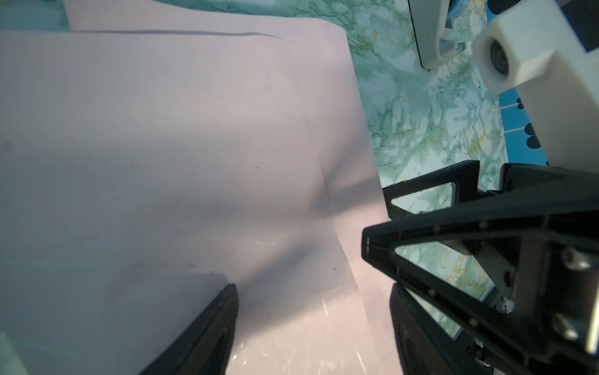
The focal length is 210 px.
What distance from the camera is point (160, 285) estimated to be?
0.09 metres

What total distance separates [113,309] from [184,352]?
1.76 inches

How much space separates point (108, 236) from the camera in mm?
84

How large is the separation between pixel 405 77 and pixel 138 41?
11.39 inches

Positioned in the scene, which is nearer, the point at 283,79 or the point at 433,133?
the point at 283,79

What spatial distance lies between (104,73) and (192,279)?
0.303ft

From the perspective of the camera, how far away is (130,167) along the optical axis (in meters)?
0.09

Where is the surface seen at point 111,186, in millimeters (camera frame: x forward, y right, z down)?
(86, -83, 5)

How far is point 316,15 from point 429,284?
234 millimetres

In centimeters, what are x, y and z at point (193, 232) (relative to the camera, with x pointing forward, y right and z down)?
(9.5, -5.4, 2.5)

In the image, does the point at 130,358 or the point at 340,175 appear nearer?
the point at 130,358

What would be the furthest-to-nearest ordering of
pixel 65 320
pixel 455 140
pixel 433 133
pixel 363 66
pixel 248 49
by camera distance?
pixel 455 140, pixel 433 133, pixel 363 66, pixel 248 49, pixel 65 320

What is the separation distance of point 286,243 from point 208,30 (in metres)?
0.12

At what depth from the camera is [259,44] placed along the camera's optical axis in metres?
0.13

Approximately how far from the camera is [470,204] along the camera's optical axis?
0.08m

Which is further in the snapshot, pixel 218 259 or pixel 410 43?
pixel 410 43

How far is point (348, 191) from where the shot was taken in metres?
0.12

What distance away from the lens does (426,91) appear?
0.31 m

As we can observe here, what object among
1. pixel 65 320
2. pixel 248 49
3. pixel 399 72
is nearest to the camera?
pixel 65 320

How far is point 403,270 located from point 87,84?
15.6 cm

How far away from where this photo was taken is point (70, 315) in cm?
7.6

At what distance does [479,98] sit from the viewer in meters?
0.41

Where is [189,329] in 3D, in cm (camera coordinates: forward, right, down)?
(6.9, -4.0, 4.7)
